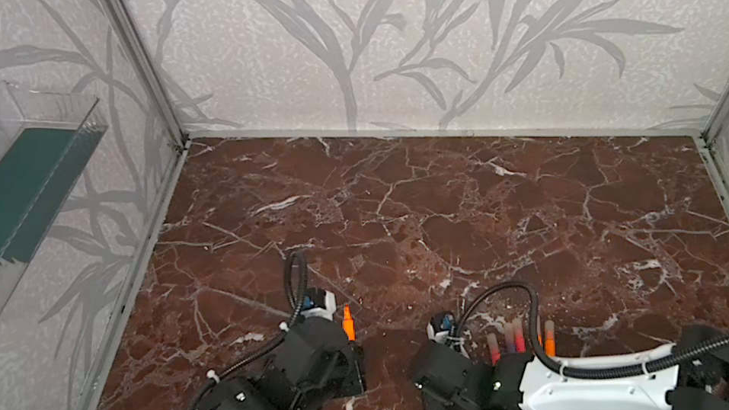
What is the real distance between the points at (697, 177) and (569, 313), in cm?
44.8
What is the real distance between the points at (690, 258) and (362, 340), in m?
0.620
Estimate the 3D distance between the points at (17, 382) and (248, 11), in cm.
70.1
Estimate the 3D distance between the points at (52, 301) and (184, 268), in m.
0.213
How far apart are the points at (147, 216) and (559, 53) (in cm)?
90.7
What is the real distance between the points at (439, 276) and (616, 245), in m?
0.344
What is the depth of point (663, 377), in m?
0.489
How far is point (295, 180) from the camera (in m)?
1.161
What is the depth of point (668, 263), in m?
1.034
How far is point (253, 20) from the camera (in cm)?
106.6
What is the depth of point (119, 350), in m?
0.933
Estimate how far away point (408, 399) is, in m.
0.872
